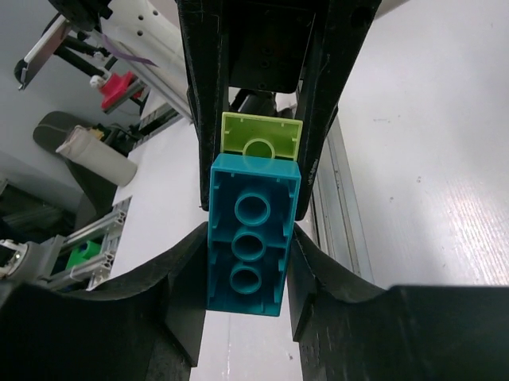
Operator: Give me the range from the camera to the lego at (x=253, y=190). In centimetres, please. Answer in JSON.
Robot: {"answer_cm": 11}
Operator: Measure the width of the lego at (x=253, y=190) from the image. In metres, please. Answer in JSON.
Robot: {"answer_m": 0.03}
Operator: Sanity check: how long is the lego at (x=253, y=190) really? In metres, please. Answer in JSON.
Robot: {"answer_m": 0.07}
